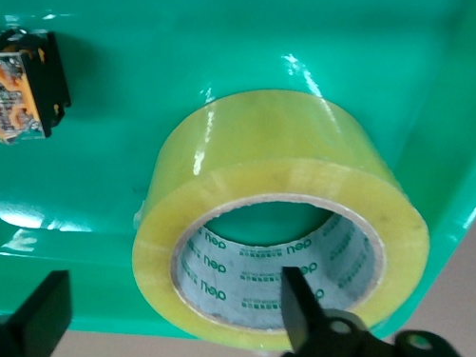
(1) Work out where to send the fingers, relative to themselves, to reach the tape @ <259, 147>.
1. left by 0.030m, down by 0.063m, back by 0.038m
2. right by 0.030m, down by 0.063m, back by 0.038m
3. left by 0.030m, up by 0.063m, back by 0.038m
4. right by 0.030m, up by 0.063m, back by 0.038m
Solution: 4. right by 0.030m, up by 0.063m, back by 0.038m
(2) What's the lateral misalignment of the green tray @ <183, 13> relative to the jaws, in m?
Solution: right by 0.004m
